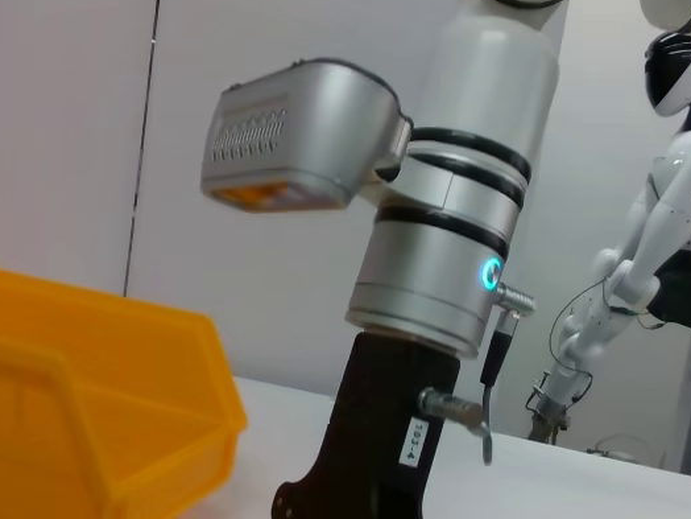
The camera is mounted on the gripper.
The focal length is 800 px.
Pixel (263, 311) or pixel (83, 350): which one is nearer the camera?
pixel (83, 350)
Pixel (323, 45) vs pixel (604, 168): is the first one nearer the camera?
yes
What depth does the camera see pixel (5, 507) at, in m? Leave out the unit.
0.397
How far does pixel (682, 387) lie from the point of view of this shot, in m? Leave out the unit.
1.855
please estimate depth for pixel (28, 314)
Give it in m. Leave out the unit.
0.530
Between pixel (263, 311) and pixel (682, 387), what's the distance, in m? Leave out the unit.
1.378
